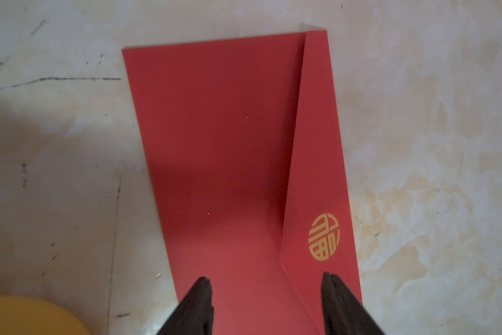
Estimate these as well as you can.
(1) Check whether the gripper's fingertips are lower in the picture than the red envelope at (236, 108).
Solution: Yes.
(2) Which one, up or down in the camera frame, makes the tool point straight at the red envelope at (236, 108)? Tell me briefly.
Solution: That's a move up.
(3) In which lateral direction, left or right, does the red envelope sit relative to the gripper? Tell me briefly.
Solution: I'm going with left.
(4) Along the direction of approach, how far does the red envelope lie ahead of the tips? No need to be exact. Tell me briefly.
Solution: About 0.06 m along the axis.
